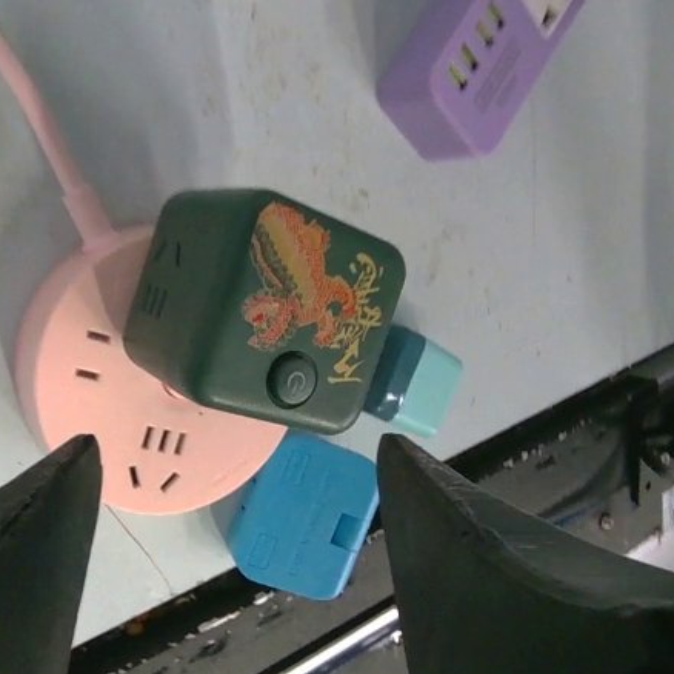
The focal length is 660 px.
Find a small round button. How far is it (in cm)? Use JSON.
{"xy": [291, 376], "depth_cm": 17.3}
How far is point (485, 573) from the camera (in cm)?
8.1
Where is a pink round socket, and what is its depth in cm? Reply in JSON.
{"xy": [183, 453], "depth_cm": 23.4}
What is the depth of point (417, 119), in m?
0.273
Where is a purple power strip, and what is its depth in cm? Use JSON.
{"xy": [468, 62], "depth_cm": 26.4}
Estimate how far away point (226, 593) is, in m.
0.298
